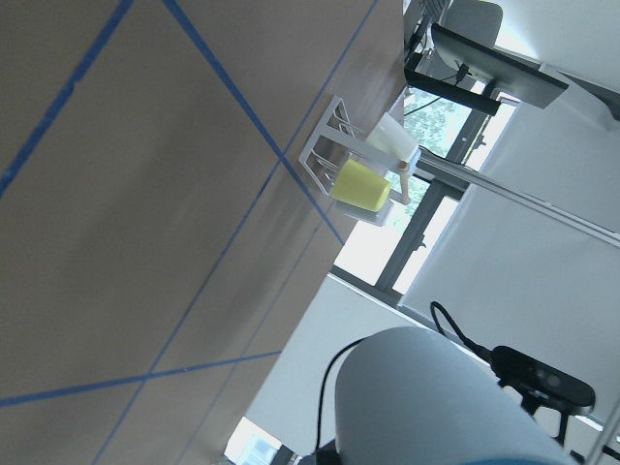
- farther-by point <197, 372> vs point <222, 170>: 27.3 centimetres
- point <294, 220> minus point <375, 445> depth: 80.2 centimetres
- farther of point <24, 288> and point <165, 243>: Point <165, 243>
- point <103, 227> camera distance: 43.4 centimetres
